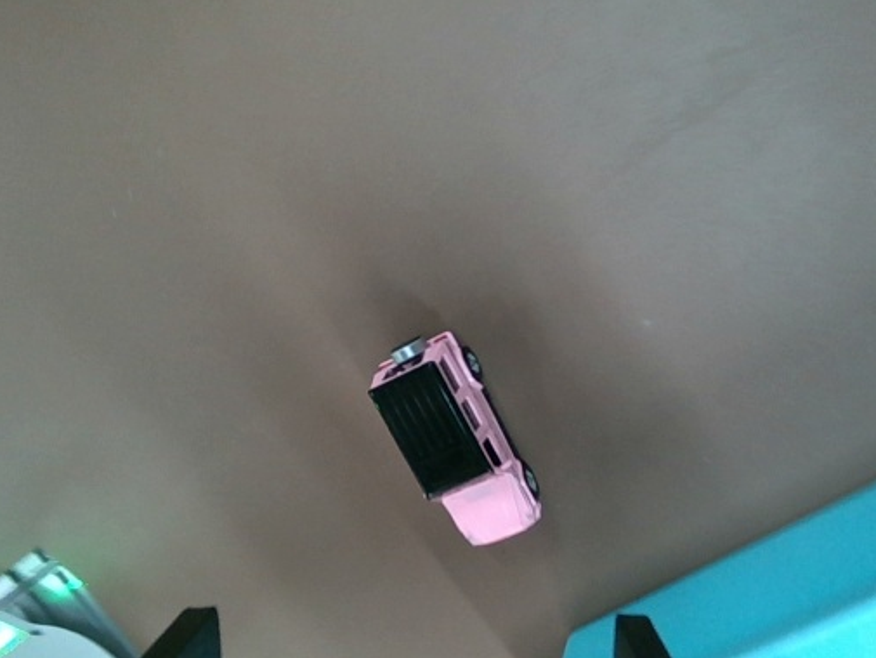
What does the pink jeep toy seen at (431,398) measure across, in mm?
Best guess: 57 mm.
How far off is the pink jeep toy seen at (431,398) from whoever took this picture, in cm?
Its depth is about 35.0 cm.
